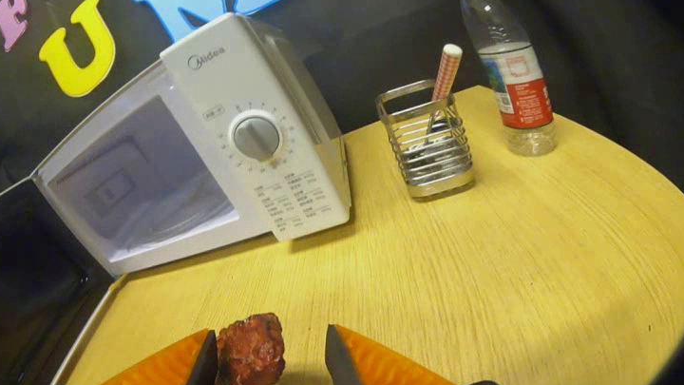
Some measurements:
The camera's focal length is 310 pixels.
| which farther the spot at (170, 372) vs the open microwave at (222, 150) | open microwave at (222, 150) |
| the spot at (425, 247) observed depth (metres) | 0.24 |
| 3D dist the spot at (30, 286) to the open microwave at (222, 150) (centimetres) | 33 |
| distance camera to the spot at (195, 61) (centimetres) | 21 |
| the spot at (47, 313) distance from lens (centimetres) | 23 |
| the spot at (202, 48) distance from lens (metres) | 0.21 |
